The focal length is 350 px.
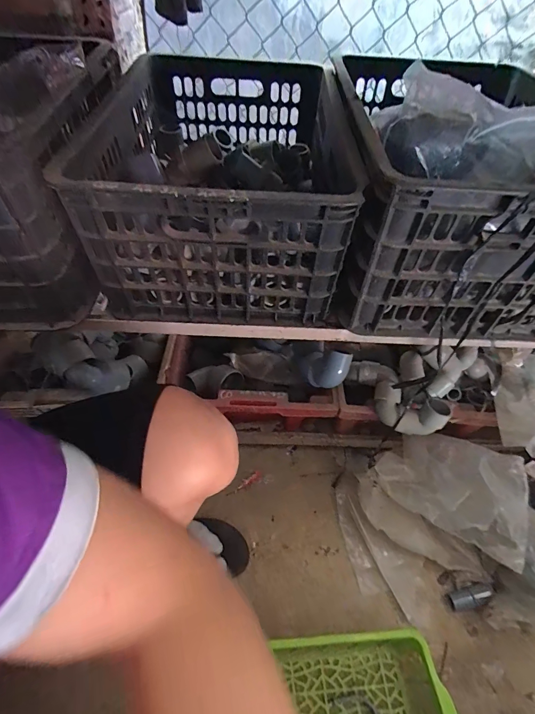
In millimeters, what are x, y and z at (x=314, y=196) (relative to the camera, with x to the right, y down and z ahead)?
(44, -148, 327)

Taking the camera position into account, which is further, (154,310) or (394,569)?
(394,569)

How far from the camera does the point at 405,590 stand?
61.5 centimetres

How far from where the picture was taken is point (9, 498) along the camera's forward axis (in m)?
0.14

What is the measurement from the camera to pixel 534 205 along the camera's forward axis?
330 mm

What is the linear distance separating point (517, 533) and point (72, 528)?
66.7 centimetres

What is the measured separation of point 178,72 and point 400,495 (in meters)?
0.83

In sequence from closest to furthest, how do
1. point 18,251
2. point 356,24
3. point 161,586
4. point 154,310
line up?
point 161,586
point 18,251
point 154,310
point 356,24

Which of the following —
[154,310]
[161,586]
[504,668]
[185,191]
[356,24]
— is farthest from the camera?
[356,24]

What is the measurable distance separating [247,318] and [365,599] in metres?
0.53

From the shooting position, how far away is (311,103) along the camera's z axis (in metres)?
0.64

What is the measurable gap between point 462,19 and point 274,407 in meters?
0.93

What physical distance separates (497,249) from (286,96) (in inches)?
19.14

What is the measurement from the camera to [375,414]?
0.69 m

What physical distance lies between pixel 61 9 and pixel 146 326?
735 millimetres

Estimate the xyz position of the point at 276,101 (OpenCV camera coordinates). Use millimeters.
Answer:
(17, -458, 636)

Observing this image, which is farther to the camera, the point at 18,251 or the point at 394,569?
the point at 394,569

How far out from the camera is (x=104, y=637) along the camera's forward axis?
0.488ft

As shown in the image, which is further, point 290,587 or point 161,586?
point 290,587

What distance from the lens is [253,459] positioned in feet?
2.48

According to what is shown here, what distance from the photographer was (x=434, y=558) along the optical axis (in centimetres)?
62.1

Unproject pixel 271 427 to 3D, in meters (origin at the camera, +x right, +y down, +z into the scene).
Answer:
(0.009, 0.150, 0.755)

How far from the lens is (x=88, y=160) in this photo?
44.5 cm
